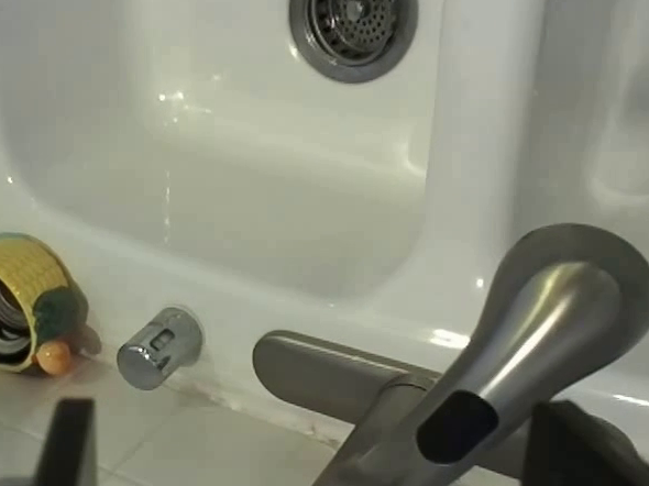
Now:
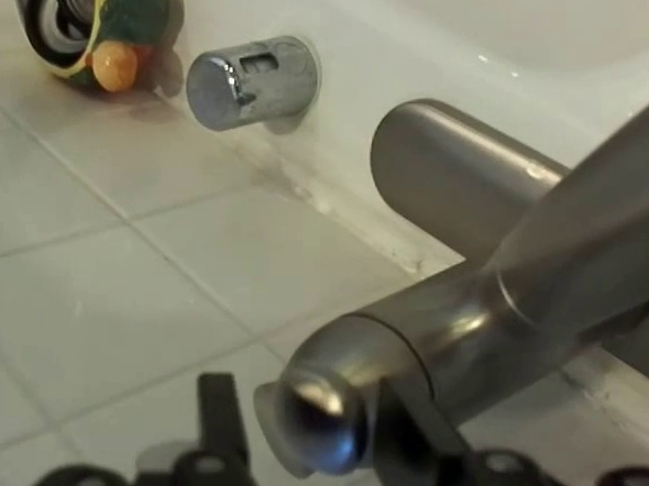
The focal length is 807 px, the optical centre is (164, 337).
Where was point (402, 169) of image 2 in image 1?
[279, 376]
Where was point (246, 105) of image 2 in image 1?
[164, 367]
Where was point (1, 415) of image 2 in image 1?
out of view
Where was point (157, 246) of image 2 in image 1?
[141, 483]
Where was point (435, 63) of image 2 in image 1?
[273, 308]
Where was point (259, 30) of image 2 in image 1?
[147, 306]
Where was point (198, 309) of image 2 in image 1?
out of view
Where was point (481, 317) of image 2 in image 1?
out of view
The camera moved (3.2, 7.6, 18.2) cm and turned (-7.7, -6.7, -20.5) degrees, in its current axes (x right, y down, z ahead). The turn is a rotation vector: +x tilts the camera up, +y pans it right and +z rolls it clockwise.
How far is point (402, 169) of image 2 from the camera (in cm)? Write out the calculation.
Same point in image 1: (279, 376)
Lens distortion: small
Without the rotation = (279, 376) rotated by (7.7, 6.7, 20.5) degrees = (373, 325)
Shift in y = 325 − 169 = 156 px
Pixels from centre = 325 − 337 = -12 px
Depth = (focal length × move down − pixels from centre × move ahead) / shift = (807 × 7.6 − (-12) × 18.2) / 156 = (6133.2 − (-218.4)) / 156 = 6351.6 / 156 = 40.7 cm
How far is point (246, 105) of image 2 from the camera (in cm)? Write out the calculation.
Same point in image 1: (164, 367)
Lens distortion: small
Without the rotation = (164, 367) rotated by (7.7, 6.7, 20.5) degrees = (266, 275)
Shift in y = 275 − 105 = 170 px
Pixels from centre = 275 − 337 = -62 px
Depth = (focal length × move down − pixels from centre × move ahead) / shift = (807 × 7.6 − (-62) × 18.2) / 170 = (6133.2 − (-1128.4)) / 170 = 7261.6 / 170 = 42.7 cm
